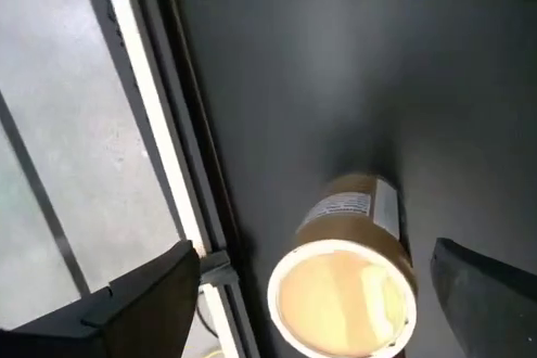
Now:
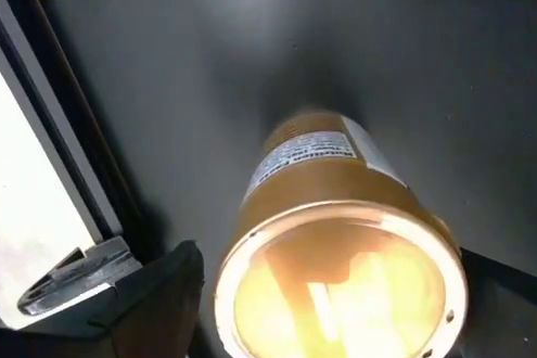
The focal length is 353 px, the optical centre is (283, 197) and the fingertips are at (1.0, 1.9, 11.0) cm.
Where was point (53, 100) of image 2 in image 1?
[194, 141]
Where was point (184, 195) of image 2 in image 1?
[272, 226]
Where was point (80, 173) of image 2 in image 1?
[205, 200]
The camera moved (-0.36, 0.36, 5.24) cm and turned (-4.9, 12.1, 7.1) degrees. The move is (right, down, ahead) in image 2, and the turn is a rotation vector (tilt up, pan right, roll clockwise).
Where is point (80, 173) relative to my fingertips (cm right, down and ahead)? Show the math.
In image 1: (205, 200)
Lens distortion: small
With the camera's turn undone = (205, 200) rotated by (4.9, -12.1, -7.1) degrees = (121, 184)
Parallax in x = 121 - 80 = 41 px
Pixels from centre = 121 - 283 = -162 px
Depth = (focal length × move right - pixels from centre × move ahead) / parallax = (353 × (-0.36) - (-162) × 5.24) / 41 = (-127.08 - (-848.88)) / 41 = 721.8 / 41 = 17.6 cm
Right of the camera = (x - centre x) × depth / focal length = (80 - 283) × 17.6 / 353 = -10.1 cm
Down from the camera = (y - centre y) × depth / focal length = (173 - 197) × 17.6 / 353 = -1.2 cm
From the fingertips = (right, down, depth) - fingertips = (-10.1, -1.2, 17.6) - (1.0, 1.9, 11.0) = (-11.1, -3.1, 6.6) cm
Is that point where the fingertips would close? no
